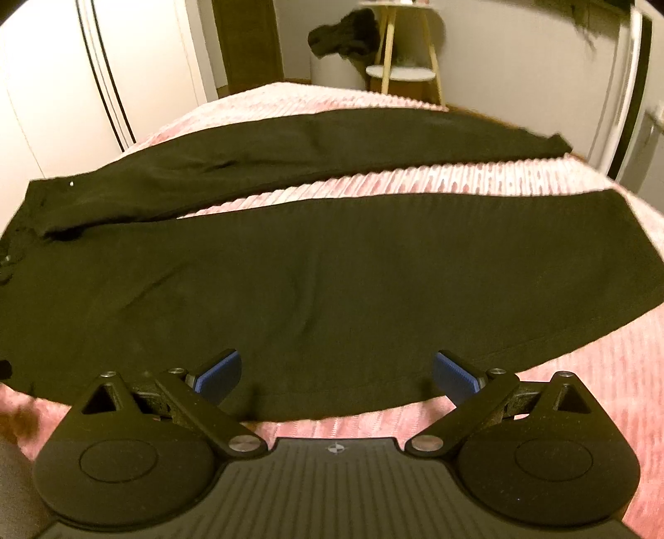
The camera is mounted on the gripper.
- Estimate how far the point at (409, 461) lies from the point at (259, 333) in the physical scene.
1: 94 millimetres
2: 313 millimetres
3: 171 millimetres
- 3
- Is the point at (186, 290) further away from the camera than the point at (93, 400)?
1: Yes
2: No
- 1
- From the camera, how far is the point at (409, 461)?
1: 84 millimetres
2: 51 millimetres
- 2
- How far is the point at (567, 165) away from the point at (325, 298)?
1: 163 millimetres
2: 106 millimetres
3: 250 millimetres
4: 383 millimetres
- 4
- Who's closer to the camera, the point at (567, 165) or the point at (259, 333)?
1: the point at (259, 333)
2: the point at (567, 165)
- 1
